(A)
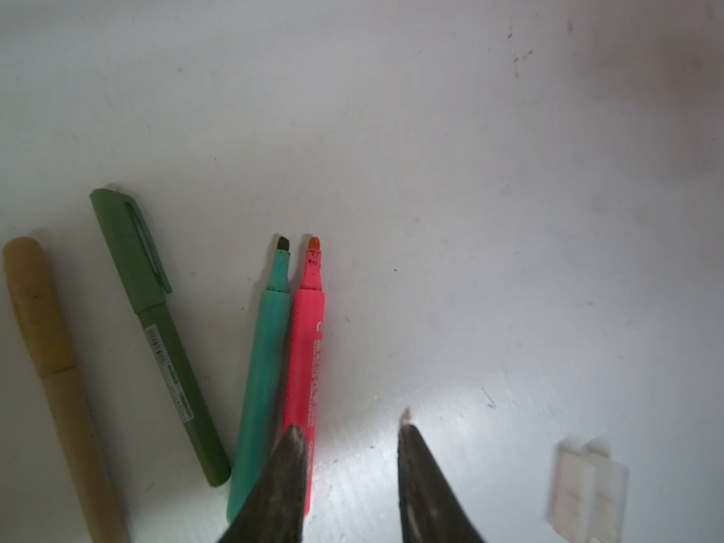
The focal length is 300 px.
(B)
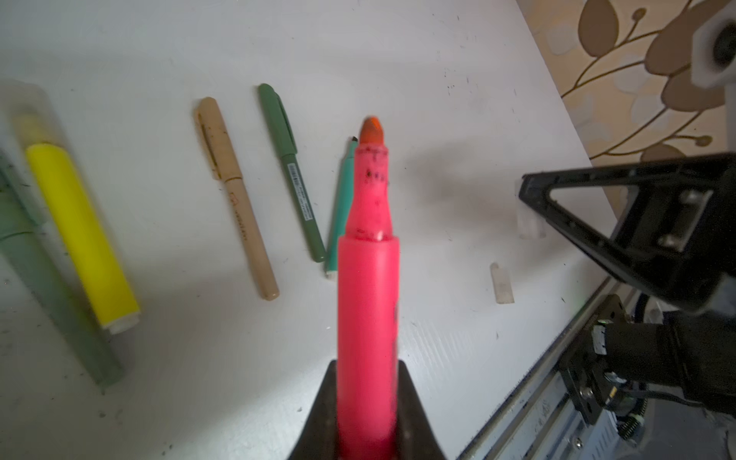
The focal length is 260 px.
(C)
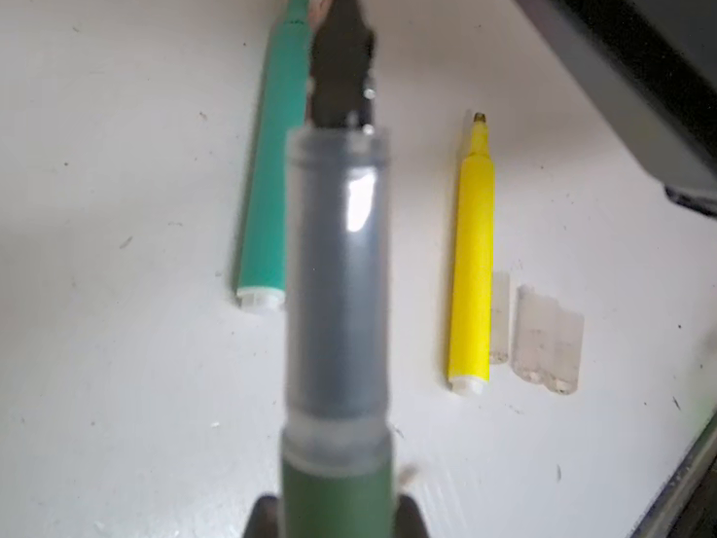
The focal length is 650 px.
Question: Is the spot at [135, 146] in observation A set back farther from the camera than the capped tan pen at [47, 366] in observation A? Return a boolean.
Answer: True

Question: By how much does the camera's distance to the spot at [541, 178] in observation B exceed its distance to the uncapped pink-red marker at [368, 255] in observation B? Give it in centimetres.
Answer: 10.8

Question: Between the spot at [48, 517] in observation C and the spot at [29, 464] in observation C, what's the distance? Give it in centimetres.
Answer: 1.2

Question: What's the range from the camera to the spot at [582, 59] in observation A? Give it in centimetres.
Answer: 20.6

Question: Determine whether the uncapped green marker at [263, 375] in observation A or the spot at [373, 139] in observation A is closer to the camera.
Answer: uncapped green marker at [263, 375] in observation A

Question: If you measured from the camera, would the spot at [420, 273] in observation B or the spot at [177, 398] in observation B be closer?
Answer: spot at [177, 398] in observation B

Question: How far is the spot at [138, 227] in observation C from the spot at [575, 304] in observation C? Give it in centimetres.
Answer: 24.3

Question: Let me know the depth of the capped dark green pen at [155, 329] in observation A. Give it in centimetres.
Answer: 13.2

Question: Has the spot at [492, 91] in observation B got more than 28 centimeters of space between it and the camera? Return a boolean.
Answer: True

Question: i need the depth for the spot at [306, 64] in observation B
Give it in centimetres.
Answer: 23.6

